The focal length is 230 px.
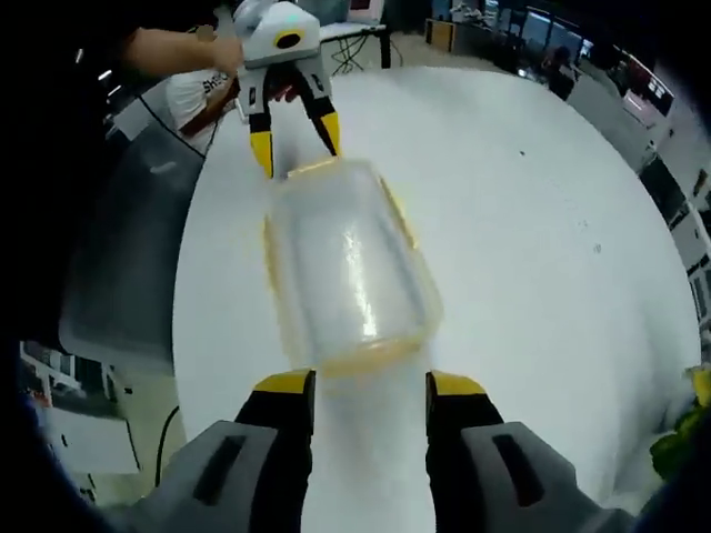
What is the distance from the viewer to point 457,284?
224 millimetres

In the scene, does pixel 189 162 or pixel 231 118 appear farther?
pixel 231 118

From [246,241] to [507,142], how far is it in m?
0.456

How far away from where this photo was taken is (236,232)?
0.921 ft

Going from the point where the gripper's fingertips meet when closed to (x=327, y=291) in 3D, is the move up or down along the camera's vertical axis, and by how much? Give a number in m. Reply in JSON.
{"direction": "up", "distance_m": 0.034}

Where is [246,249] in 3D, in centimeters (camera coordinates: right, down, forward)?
(-14.6, -2.7, 26.7)

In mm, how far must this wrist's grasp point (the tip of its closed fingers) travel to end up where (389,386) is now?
80

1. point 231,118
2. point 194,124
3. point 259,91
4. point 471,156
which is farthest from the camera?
point 194,124

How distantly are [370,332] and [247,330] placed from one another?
0.429 feet

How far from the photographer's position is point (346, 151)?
32.5cm

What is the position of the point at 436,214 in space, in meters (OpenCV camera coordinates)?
(0.085, -0.065, 0.262)

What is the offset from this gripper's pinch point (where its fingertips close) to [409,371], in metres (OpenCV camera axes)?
(0.030, 0.035, 0.067)

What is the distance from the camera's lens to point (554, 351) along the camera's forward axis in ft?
0.589

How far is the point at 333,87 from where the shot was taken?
0.465 metres

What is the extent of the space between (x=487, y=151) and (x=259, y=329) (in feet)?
1.346

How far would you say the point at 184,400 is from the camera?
0.190m

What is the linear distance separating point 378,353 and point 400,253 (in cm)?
10.5

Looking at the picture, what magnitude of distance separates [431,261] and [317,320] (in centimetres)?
13.0

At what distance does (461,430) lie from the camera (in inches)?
2.37

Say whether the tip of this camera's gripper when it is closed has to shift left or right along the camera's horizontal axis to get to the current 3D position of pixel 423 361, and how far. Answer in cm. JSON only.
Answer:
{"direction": "right", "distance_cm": 4.3}

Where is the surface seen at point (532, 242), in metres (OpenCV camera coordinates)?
(0.209, -0.035, 0.235)

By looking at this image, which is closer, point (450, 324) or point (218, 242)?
point (450, 324)

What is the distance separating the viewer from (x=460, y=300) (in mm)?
217

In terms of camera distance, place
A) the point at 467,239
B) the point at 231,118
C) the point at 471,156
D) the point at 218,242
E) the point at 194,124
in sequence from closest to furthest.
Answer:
1. the point at 467,239
2. the point at 218,242
3. the point at 471,156
4. the point at 231,118
5. the point at 194,124

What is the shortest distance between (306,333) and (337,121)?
0.726 feet

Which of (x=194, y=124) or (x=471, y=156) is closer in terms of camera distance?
(x=471, y=156)

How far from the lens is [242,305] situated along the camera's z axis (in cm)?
23.5
